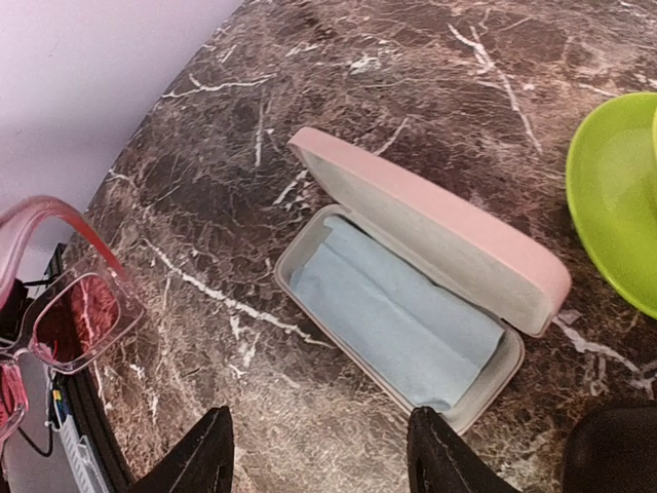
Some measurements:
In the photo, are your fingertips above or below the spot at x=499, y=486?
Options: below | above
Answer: above
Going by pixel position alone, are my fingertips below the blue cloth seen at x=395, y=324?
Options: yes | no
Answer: yes
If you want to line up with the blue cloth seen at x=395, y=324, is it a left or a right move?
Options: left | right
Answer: right
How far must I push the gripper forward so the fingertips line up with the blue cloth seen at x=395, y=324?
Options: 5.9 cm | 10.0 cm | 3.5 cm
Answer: 10.0 cm
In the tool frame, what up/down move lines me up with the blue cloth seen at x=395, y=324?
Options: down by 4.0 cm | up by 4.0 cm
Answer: down by 4.0 cm
